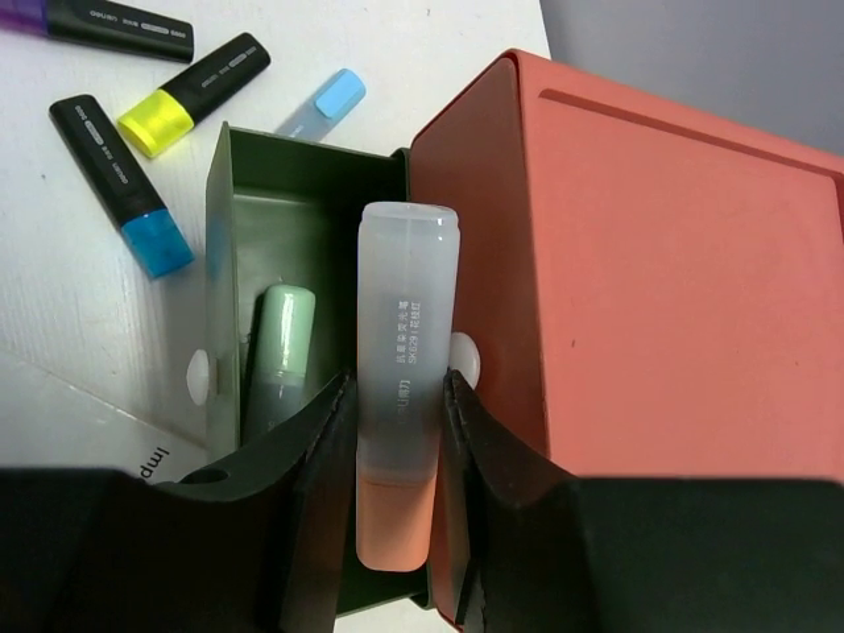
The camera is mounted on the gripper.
Q1. Which side of the image has the pale green highlighter at pixel 281,356 in it, left or right?
A1. left

Q2. Placing a thin print of this photo face up on a lightbox and looking down, which side would the pale green highlighter at pixel 281,356 appear on: left or right?
A2. left

